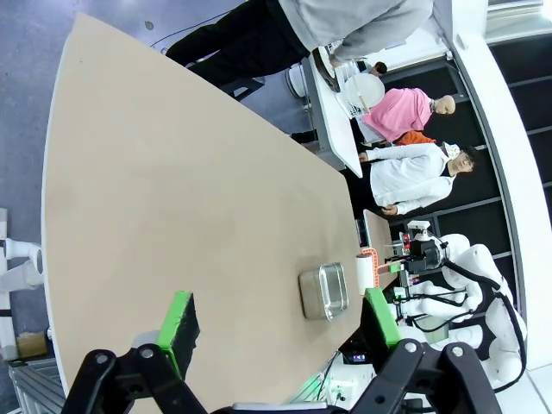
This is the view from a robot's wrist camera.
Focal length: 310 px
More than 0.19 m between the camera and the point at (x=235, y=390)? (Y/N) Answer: Y
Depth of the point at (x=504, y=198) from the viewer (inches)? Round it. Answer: I'd say 138 in.
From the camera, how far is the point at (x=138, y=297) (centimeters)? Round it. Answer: 31 cm.
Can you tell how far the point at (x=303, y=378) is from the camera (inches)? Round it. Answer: It's about 23 in away.
